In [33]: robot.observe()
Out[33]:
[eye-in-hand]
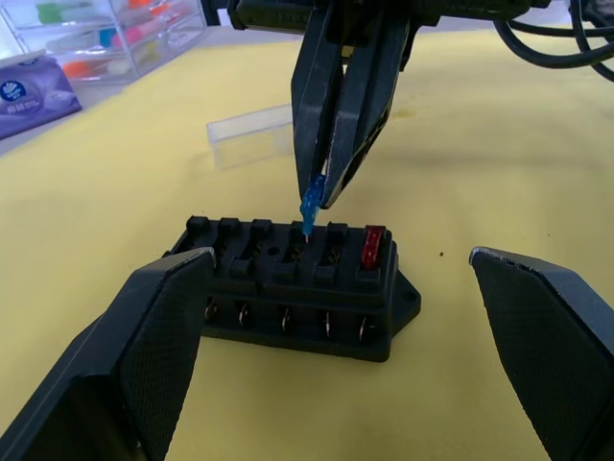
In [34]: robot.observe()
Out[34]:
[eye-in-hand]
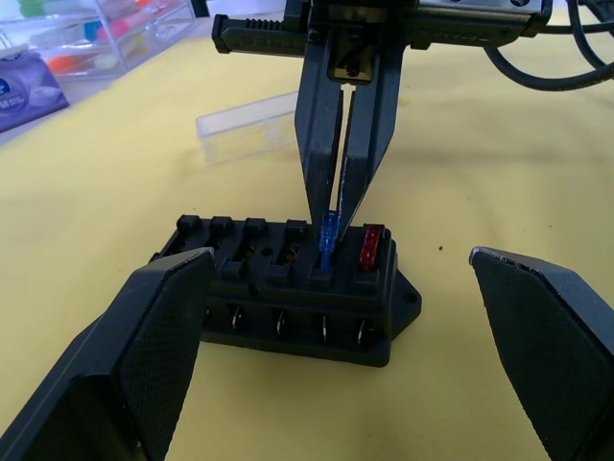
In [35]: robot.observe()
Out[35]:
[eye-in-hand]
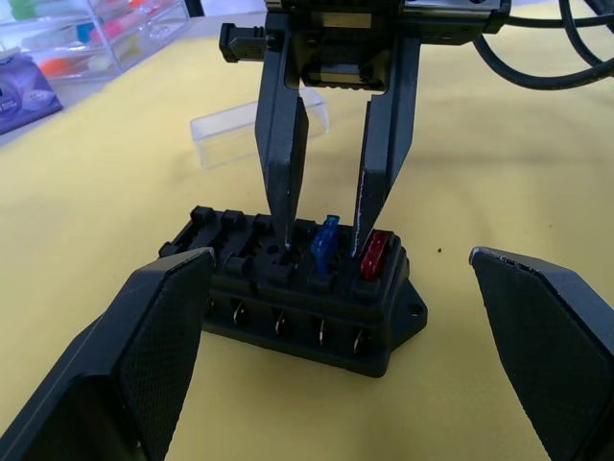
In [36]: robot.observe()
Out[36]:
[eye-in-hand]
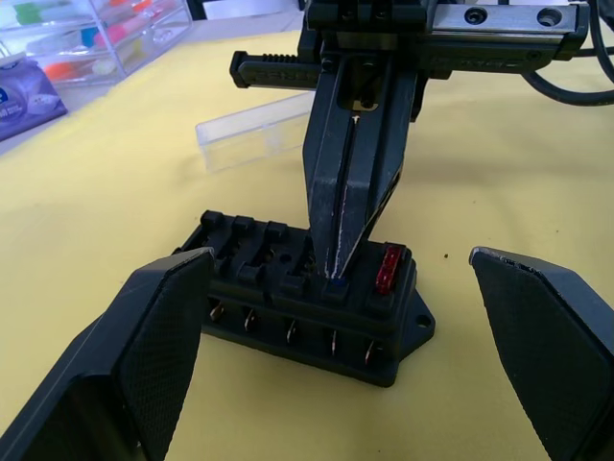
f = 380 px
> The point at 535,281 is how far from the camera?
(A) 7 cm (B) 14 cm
A
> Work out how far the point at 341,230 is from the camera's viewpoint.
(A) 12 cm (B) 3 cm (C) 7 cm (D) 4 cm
A
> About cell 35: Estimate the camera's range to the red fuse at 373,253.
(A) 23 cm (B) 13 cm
B
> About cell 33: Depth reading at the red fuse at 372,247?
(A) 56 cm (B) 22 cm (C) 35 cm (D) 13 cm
D
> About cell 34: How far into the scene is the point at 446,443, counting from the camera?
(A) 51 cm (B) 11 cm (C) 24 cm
B
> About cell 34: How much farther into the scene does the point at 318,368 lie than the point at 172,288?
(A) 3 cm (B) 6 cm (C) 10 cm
B
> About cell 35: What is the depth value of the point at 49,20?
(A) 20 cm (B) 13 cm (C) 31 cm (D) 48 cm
D
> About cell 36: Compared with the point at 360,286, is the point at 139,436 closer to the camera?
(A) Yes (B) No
A
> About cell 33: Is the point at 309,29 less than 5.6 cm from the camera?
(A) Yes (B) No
B
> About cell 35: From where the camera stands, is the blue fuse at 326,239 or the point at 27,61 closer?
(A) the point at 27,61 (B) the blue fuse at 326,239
B
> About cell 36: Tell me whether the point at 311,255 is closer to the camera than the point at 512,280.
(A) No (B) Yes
A
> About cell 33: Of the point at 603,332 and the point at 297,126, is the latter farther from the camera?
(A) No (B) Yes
B
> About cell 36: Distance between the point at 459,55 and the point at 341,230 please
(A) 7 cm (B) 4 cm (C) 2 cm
A
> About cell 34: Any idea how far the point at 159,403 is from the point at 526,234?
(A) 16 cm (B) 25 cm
A
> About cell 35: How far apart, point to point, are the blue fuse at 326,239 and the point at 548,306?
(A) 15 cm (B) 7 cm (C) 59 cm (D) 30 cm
B
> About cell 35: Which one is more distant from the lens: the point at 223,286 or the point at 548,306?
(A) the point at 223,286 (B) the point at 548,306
A
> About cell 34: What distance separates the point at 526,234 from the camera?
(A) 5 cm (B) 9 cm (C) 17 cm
C
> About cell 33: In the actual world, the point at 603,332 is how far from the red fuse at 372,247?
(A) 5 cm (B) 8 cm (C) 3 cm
B
